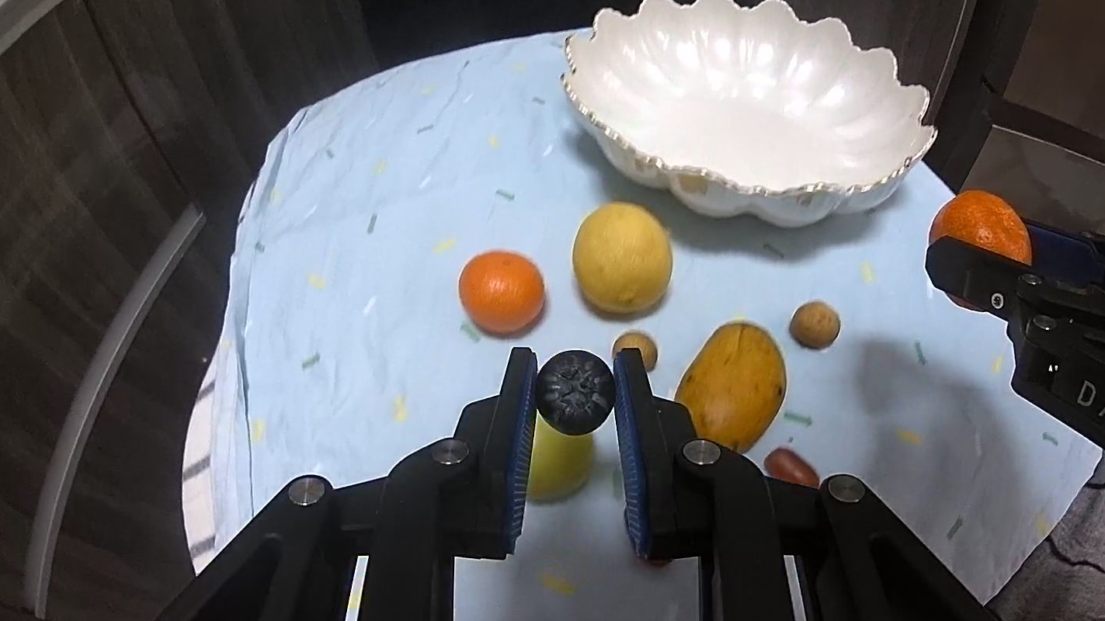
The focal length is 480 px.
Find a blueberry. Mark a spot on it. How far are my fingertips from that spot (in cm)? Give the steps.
Where the fingertips would meet: at (572, 365), depth ≈ 13.1 cm
Blueberry: at (573, 391), depth ≈ 11.3 cm
Ahead = object depth - fingertip depth = 11.3 - 13.1 = -1.8 cm
Right of the fingertips ≈ 0.0 cm
Down from the fingertips ≈ 0.2 cm
Total distance = sqrt(ahead^2 + right^2 + down^2) = sqrt((-1.8)^2 + 0.0^2 + 0.2^2) = 1.8 cm
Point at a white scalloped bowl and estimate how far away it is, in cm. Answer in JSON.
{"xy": [759, 111], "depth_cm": 37.6}
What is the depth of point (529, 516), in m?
0.193
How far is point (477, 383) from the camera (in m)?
0.242
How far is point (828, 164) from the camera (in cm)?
32.4
